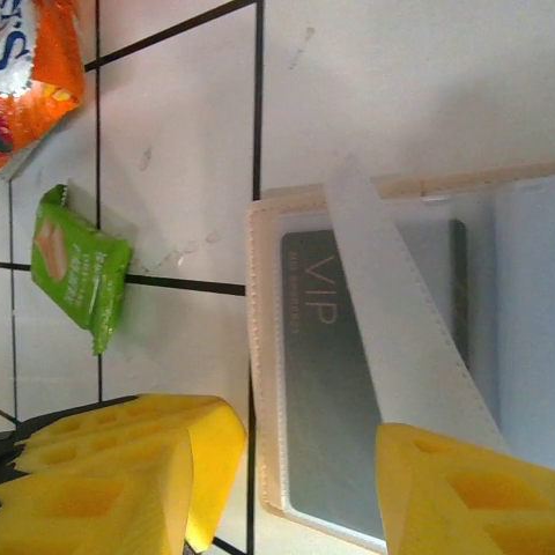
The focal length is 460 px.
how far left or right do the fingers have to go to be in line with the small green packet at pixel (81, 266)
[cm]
Best guess: 8.6 centimeters to the left.
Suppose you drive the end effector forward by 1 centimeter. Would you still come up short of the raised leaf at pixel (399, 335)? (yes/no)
Yes
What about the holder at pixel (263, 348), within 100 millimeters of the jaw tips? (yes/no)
Yes
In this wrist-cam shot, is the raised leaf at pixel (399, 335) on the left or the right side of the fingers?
right
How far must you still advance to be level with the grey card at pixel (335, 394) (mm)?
36 millimeters.
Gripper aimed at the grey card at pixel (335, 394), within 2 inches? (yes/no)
Yes
